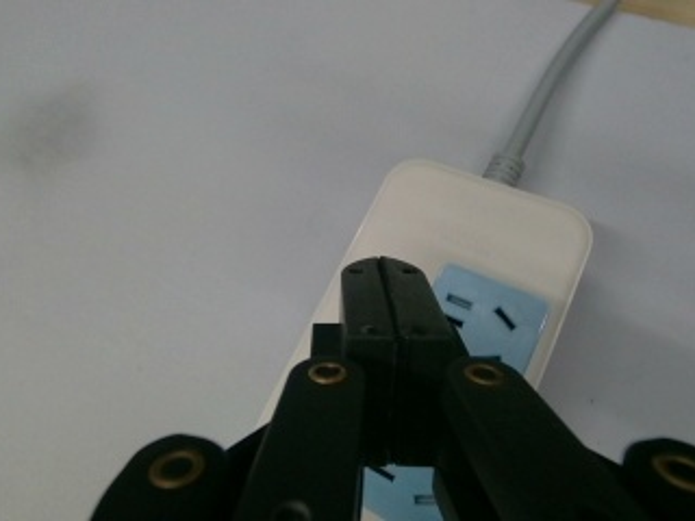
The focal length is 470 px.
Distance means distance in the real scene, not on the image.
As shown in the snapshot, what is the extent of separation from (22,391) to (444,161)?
0.20 metres

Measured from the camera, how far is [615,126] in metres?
0.19

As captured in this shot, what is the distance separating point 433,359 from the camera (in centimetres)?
7.9

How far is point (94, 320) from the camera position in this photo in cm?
20.0

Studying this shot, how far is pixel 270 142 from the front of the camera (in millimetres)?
215

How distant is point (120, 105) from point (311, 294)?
5.91 inches

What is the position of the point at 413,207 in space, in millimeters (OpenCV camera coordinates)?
(22, -18, 161)

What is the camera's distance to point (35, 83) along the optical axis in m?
0.26

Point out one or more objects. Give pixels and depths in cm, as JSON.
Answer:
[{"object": "strip", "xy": [478, 231], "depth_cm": 15.4}]

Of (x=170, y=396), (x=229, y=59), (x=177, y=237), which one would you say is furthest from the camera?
(x=229, y=59)

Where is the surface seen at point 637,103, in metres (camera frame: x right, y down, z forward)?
(0.115, -0.063, 0.191)

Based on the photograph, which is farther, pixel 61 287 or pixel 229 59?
pixel 229 59

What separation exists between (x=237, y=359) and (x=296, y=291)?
0.114 feet

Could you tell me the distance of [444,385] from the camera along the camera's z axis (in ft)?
0.24

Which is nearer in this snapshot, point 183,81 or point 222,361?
point 222,361

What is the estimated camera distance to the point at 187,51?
244 millimetres

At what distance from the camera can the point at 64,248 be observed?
0.22 m

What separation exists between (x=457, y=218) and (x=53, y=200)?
0.642 ft
